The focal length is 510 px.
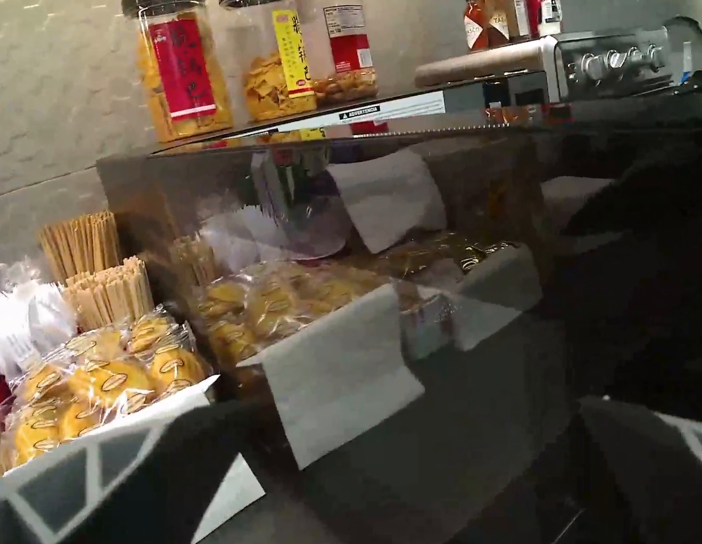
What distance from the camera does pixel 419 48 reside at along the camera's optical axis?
1.003 metres

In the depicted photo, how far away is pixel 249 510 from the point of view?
438mm

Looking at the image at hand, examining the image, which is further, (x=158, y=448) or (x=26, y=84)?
(x=26, y=84)

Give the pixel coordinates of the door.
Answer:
(659, 302)

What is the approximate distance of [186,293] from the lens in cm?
50.7

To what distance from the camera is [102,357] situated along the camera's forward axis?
485 millimetres

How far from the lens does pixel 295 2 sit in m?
0.663

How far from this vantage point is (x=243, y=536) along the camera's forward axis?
0.413m

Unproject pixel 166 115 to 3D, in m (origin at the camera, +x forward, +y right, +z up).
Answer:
(0.600, -0.219, 0.184)

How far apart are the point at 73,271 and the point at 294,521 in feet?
1.600

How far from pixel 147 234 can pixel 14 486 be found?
0.516 m

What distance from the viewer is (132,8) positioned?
1.852 ft

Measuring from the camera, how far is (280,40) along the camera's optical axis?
25.07 inches

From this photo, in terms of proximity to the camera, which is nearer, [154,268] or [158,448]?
[158,448]

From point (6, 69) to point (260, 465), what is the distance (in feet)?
1.994

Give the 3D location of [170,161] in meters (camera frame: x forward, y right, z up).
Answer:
(0.392, -0.139, 0.085)

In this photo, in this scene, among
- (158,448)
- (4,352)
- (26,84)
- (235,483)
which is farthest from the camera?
(26,84)

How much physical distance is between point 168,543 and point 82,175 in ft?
2.454
